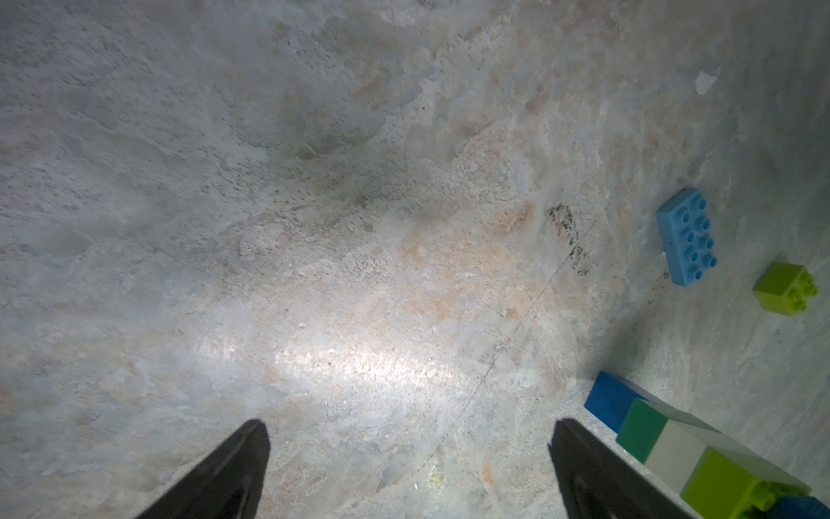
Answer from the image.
The forward distance from the fingertips along the tool axis to the light blue brick located at (686, 238) is 0.14 m.
The sideways and vertical offset from the gripper's axis to the light blue brick located at (686, 238) is 0.20 m to the right and 0.01 m up.
